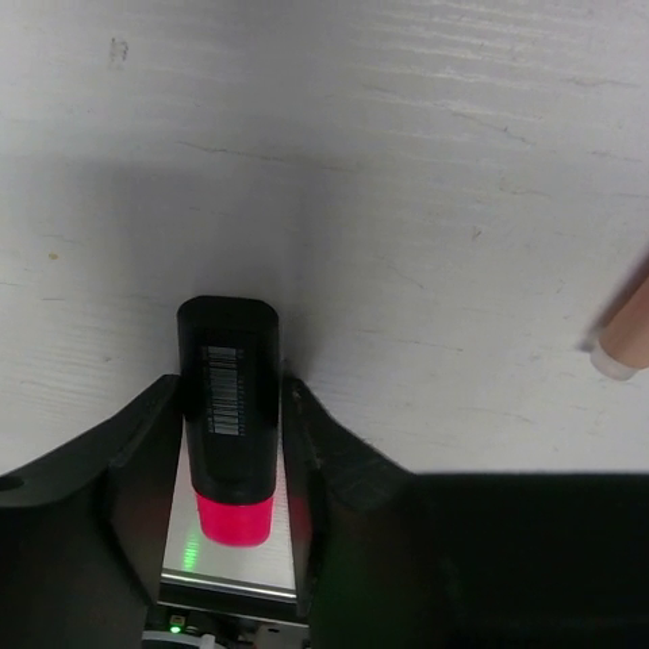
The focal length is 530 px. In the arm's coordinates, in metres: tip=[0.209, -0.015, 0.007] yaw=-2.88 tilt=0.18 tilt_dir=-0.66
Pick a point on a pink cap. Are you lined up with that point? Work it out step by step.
Pink cap: at (239, 526)
Going straight down, the gripper lands at: (230, 389)
Gap right in the image ≈ 0.004 m
Gap up in the image ≈ -0.048 m
Image right, in the arm's axes = (cos(yaw), sin(yaw)) = (cos(-2.88), sin(-2.88)) = (-0.966, -0.259)
Image up, in the arm's axes = (-sin(yaw), cos(yaw)) = (0.259, -0.966)
Move = gap right * image right + gap up * image up = 0.004 * (-0.966, -0.259) + (-0.048) * (0.259, -0.966) = (-0.016, 0.045) m
Goal = tip + move = (0.209, -0.015) + (-0.016, 0.045) = (0.193, 0.030) m
Length of the move = sqrt((-0.016)^2 + 0.045^2) = 0.048 m
Lined up (within 0.02 m)? 0.048 >= 0.02, so no
